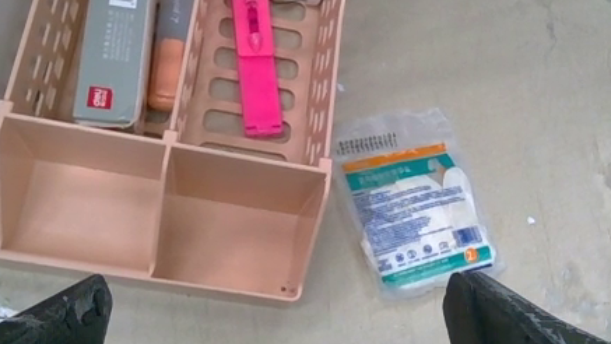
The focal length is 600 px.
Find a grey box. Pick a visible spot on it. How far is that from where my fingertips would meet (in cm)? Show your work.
Where the fingertips would meet: at (289, 286), depth ~ 14.8 cm
Grey box: at (120, 17), depth ~ 34.3 cm
Ahead = object depth - fingertip depth = 34.3 - 14.8 = 19.5 cm
Right of the fingertips ~ -10.7 cm
Down from the fingertips ~ -12.1 cm
Distance = sqrt(ahead**2 + right**2 + down**2) = sqrt(19.5**2 + (-10.7)**2 + (-12.1)**2) = 25.3 cm
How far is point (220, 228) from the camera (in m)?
0.376
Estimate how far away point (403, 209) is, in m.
0.400
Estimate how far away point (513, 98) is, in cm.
45.4
